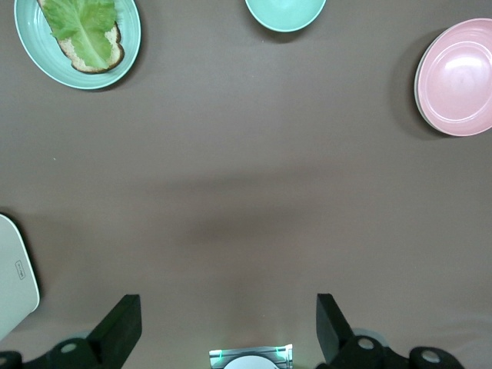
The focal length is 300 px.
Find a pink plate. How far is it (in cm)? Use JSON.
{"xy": [458, 77], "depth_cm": 54.2}
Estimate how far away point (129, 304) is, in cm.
13.8
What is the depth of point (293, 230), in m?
0.618
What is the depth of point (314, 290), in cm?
65.7
